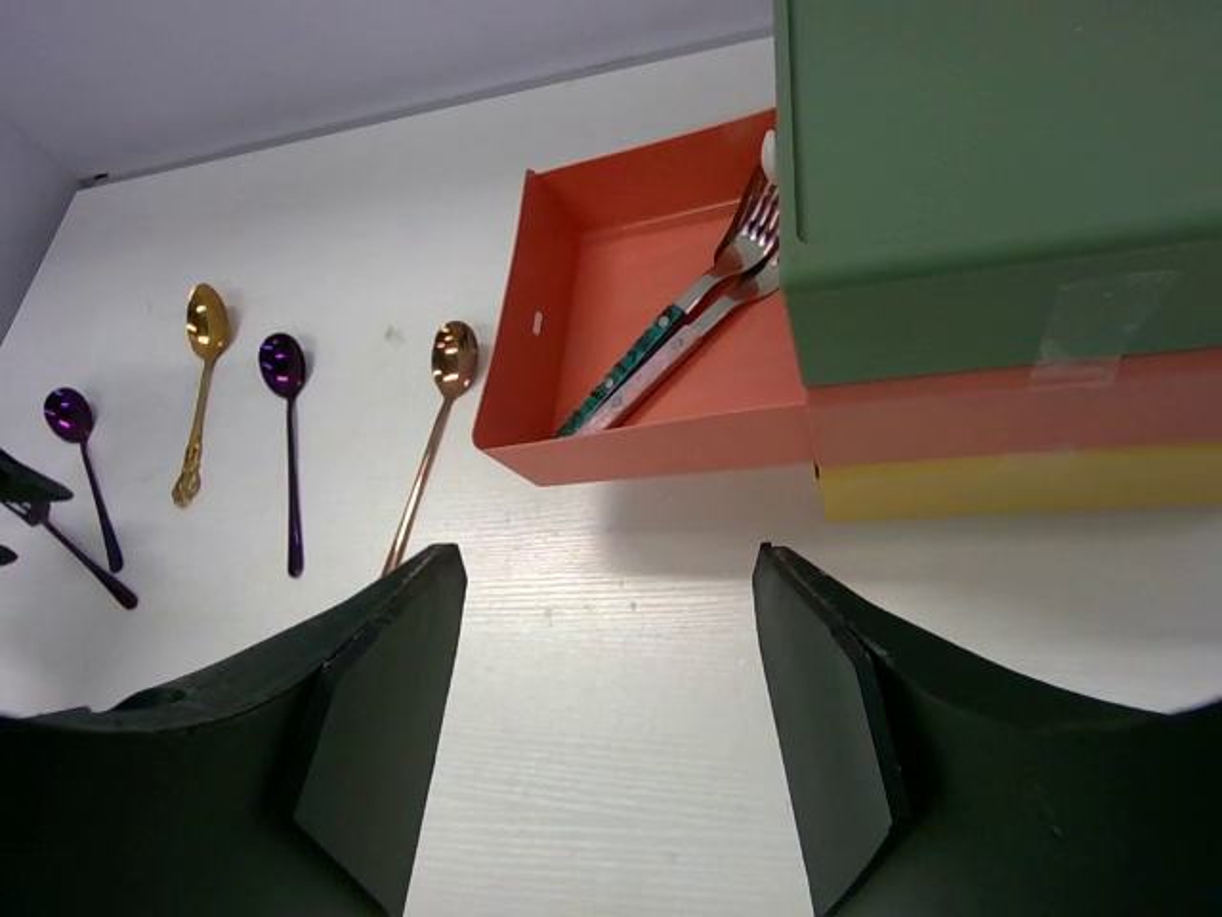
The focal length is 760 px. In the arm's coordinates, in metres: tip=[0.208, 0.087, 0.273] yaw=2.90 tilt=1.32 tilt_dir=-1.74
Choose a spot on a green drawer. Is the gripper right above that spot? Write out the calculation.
Green drawer: at (1003, 167)
Where the gripper would land: (768, 723)
Offset right in the picture ≈ 0.110 m
Offset up in the picture ≈ 0.136 m
Picture right, in the arm's axes = (cos(yaw), sin(yaw)) = (cos(2.90), sin(2.90)) = (-0.971, 0.239)
Picture up, in the arm's axes = (-sin(yaw), cos(yaw)) = (-0.239, -0.971)
Move = offset right × picture right + offset up × picture up = 0.110 × (-0.971, 0.239) + 0.136 × (-0.239, -0.971) = (-0.139, -0.106) m
Target = tip + move = (0.208, 0.087) + (-0.139, -0.106) = (0.069, -0.019) m
Distance to move = √((-0.139)² + (-0.106)²) = 0.175 m
Lined up (within 0.02 m)? 0.175 ≥ 0.02, so no
